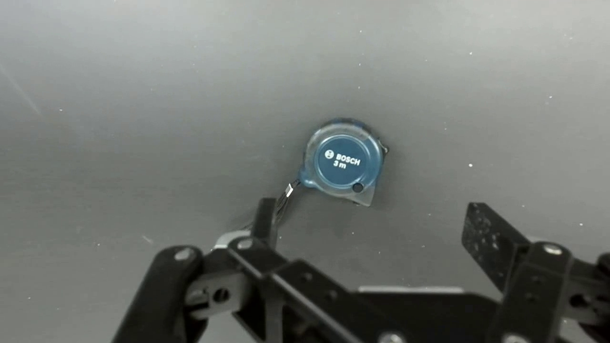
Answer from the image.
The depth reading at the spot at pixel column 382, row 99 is 0.28 m.
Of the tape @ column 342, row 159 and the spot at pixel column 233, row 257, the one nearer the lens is the spot at pixel column 233, row 257.
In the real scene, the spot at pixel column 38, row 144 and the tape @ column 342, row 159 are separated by 0.29 m, point to point.
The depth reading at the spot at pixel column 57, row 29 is 0.30 m.
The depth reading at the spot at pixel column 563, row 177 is 0.28 m.
